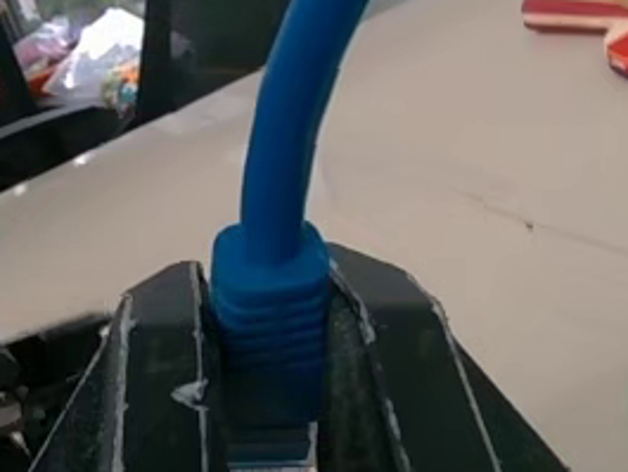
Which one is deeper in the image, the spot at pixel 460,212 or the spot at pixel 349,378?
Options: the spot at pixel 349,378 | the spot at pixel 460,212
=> the spot at pixel 460,212
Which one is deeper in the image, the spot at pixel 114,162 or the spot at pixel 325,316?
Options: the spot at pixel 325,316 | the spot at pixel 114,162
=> the spot at pixel 114,162
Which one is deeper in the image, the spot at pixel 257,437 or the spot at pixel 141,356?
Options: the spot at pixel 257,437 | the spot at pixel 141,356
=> the spot at pixel 257,437
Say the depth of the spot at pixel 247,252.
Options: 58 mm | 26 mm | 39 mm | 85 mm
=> 85 mm
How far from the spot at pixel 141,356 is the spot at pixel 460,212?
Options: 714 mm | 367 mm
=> 367 mm
